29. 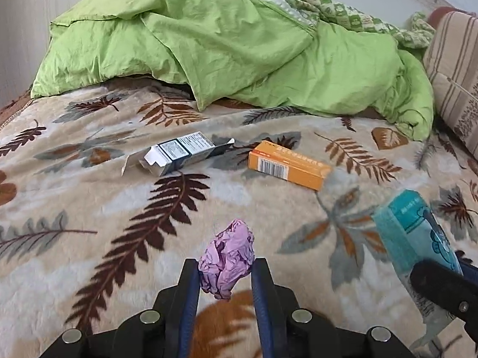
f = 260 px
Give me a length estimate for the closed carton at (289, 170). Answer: 10.3cm
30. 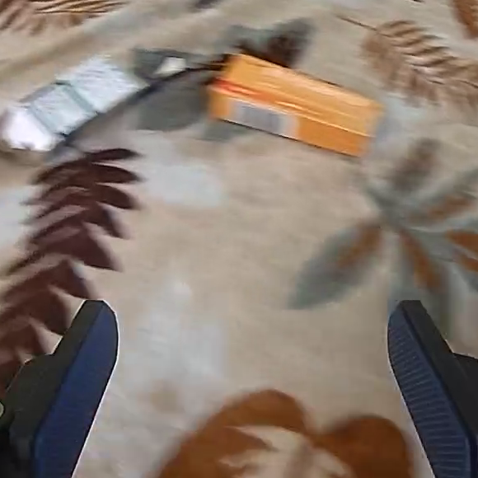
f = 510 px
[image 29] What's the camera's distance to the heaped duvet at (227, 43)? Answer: 43.9cm
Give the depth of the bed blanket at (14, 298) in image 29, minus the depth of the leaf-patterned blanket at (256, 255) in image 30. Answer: -10.9cm
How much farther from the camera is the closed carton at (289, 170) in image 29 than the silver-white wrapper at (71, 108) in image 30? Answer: 4.5cm
